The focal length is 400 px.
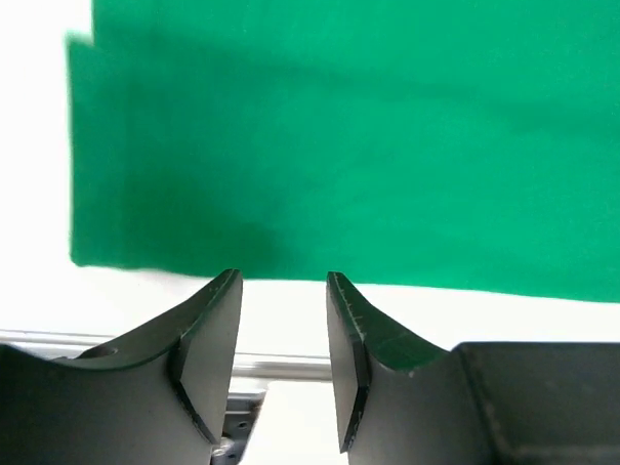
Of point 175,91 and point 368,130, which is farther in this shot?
point 368,130

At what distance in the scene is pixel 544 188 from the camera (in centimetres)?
22.1

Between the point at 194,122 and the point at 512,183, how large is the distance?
164mm

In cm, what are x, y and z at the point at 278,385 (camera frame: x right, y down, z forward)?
(-2.2, 10.4, 27.0)

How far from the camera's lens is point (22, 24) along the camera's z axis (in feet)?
0.447

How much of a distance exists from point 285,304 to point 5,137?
6.08 inches

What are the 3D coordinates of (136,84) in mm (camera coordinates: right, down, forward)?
(-68, -58, 154)

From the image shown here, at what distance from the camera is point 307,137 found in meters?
0.180

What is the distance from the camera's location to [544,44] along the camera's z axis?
177 millimetres

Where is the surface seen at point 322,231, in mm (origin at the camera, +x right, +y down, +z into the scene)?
(6, 0, 210)

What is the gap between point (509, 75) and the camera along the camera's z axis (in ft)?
0.595

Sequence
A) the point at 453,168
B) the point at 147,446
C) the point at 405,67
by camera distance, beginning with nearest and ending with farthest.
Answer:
the point at 147,446 → the point at 405,67 → the point at 453,168

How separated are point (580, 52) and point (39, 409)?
228 mm

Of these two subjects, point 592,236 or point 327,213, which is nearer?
point 327,213

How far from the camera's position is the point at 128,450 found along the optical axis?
60 mm

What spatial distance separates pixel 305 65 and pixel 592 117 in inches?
5.80

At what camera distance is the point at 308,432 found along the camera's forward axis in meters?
0.304

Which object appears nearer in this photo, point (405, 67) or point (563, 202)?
point (405, 67)

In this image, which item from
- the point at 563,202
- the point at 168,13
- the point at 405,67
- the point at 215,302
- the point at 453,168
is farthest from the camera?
the point at 563,202

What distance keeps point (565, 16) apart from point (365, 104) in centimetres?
9.1

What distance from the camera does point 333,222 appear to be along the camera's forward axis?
0.208m

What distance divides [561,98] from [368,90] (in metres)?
0.096

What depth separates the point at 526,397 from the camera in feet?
0.104
